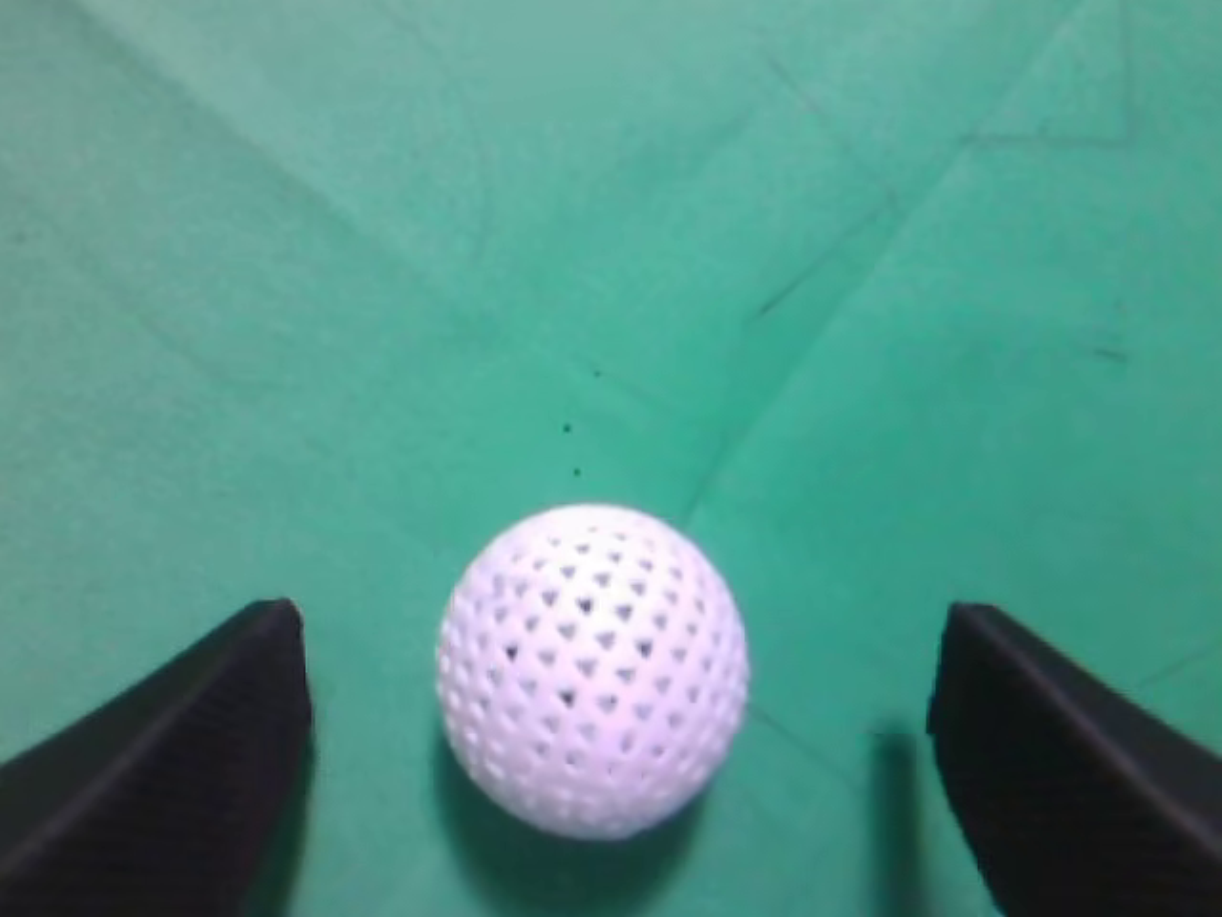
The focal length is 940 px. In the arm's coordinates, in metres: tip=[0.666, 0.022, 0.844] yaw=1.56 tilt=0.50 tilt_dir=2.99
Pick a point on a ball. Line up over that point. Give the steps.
Ball: at (594, 671)
Spot straight below the gripper: (629, 674)
Offset right in the image ≈ -0.006 m
Offset up in the image ≈ 0.002 m
Image right, in the arm's axes = (cos(yaw), sin(yaw)) = (cos(1.56), sin(1.56)) = (0.011, 1.000)
Image up, in the arm's axes = (-sin(yaw), cos(yaw)) = (-1.000, 0.011)
Move = offset right · image right + offset up · image up = -0.006 · (0.011, 1.000) + 0.002 · (-1.000, 0.011) = (-0.002, -0.006) m
Goal = tip + move = (0.666, 0.022) + (-0.002, -0.006) = (0.664, 0.016) m
Length of the move = √((-0.002)² + (-0.006)²) = 0.006 m
Lined up to begin with (within 0.02 m)? 0.006 < 0.02, so yes
